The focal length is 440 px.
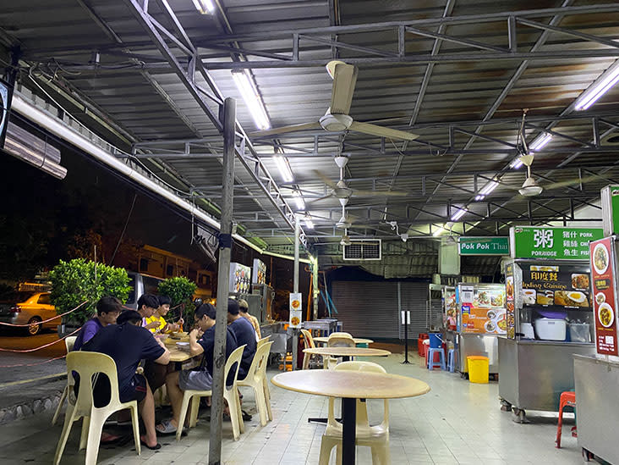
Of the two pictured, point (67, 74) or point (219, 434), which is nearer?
point (219, 434)

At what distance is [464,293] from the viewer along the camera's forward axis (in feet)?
35.4

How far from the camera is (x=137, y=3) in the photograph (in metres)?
3.42

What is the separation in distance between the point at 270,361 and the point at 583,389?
23.7 ft

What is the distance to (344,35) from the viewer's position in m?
5.01

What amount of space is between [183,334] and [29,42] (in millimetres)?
4302

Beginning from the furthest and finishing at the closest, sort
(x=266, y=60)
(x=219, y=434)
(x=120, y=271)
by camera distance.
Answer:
(x=120, y=271)
(x=266, y=60)
(x=219, y=434)

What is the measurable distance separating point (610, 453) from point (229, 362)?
3635 millimetres

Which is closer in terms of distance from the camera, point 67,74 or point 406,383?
point 406,383

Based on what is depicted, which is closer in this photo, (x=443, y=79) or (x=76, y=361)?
(x=76, y=361)

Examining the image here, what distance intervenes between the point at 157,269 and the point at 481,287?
394 inches

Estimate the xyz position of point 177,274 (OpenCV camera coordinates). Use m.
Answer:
(-4.54, 1.42, 15.20)

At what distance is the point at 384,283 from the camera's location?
64.5ft

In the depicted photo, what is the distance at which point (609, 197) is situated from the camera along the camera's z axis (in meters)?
4.42

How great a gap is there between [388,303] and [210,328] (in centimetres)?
1560

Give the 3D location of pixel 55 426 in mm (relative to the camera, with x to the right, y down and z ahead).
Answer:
(-2785, 2122, 4859)

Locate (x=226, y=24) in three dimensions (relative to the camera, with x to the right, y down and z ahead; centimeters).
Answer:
(-89, -222, 473)

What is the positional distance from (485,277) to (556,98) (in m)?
13.2

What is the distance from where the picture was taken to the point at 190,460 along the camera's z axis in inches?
158

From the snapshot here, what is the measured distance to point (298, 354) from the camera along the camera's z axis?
33.7ft

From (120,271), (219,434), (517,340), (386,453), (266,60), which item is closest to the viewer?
(386,453)

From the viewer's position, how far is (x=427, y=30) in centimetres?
483

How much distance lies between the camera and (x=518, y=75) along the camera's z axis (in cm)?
586
